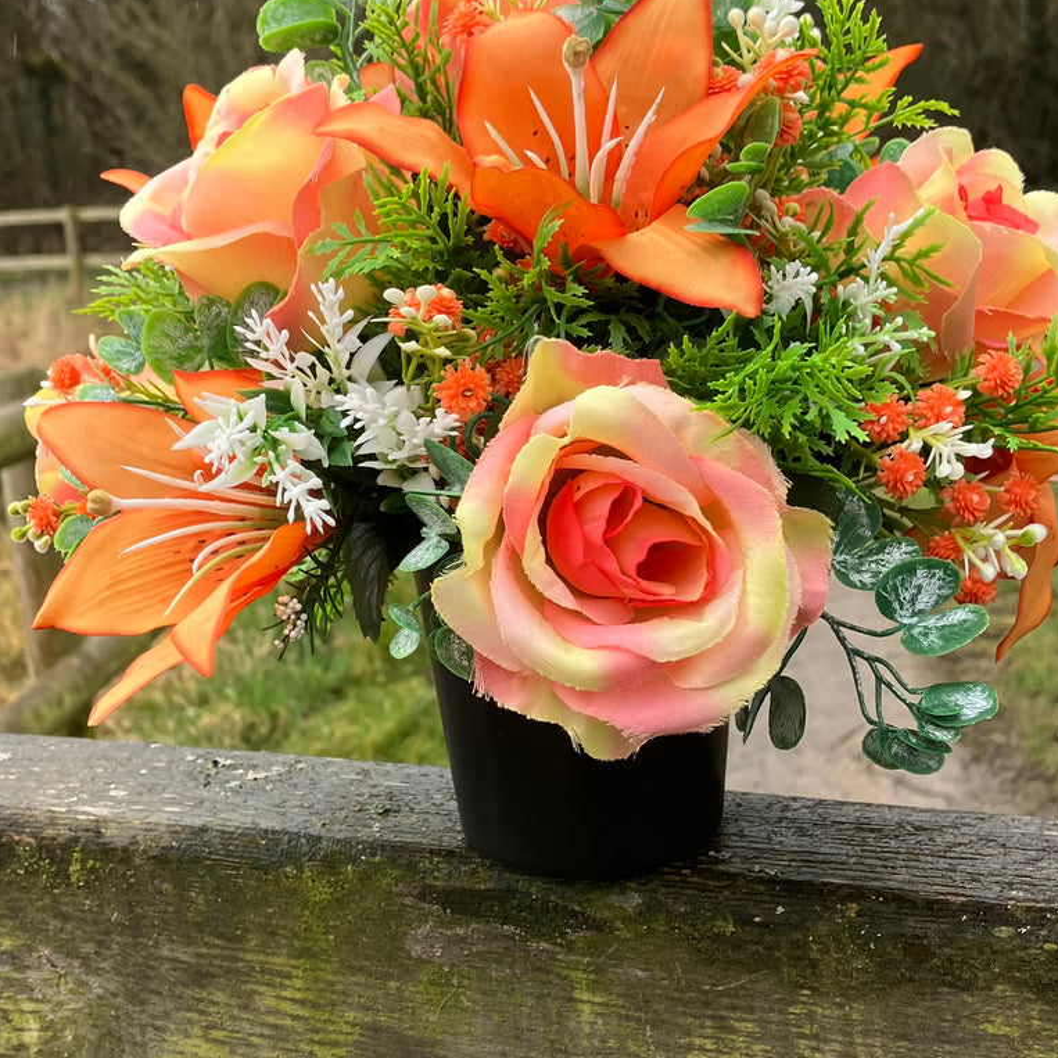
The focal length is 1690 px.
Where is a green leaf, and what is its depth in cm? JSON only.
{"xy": [366, 574], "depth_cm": 51.4}
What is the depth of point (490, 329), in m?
0.485
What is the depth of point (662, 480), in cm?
44.1
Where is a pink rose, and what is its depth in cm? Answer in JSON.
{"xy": [627, 556], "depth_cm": 45.1}
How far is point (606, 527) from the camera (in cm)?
45.3
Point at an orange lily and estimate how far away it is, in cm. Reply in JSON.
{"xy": [592, 137], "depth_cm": 49.6}
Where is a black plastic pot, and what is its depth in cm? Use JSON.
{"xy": [577, 792], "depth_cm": 53.1}
